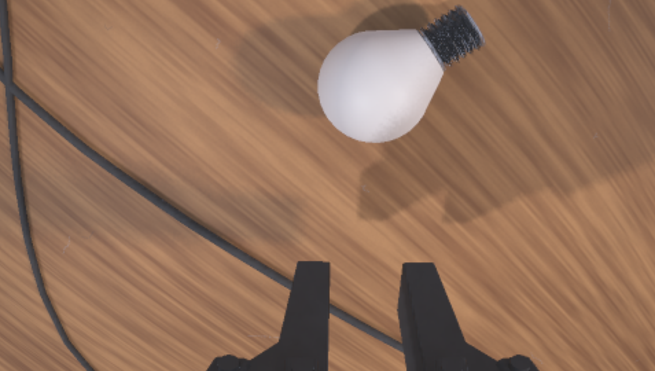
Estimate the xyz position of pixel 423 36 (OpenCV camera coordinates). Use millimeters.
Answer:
(25, -38, 118)

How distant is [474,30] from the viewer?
116mm

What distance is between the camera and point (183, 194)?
16.2cm

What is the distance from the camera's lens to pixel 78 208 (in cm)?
16.6

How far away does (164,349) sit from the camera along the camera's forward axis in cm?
19.6

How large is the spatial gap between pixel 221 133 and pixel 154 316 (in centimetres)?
8.8

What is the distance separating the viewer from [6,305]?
0.192 metres

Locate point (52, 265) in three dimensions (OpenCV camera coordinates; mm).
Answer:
(-116, 33, 179)

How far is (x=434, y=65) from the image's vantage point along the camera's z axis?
11.8cm

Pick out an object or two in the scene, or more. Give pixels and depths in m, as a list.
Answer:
- bulb [392, 74]: 0.114 m

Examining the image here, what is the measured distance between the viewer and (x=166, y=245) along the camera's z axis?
0.172 meters

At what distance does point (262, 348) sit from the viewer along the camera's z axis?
0.629ft
